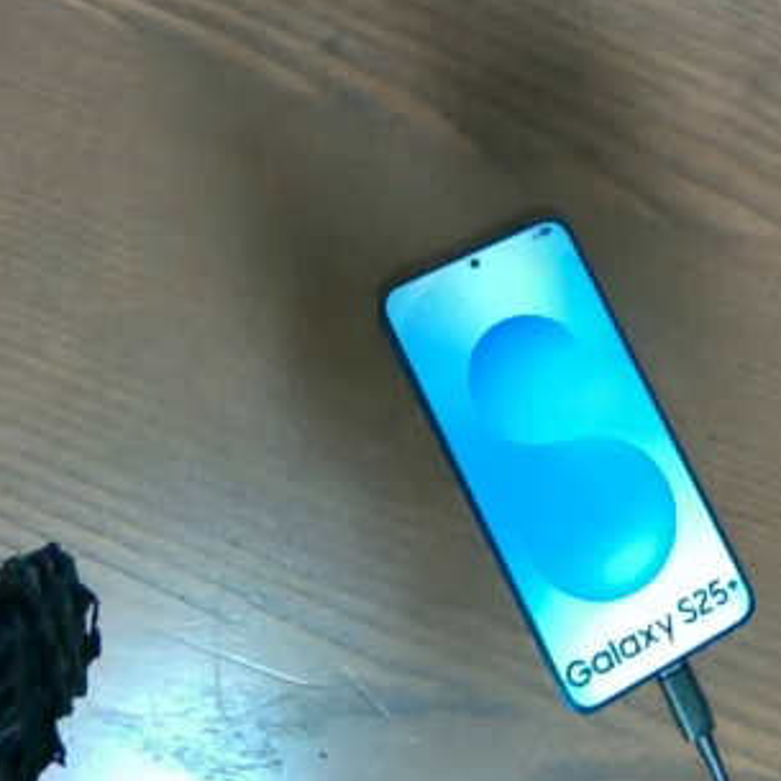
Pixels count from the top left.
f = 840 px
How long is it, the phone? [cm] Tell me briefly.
In the real world, the longest dimension of the phone is about 15.6 centimetres.
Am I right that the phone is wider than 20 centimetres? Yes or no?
no
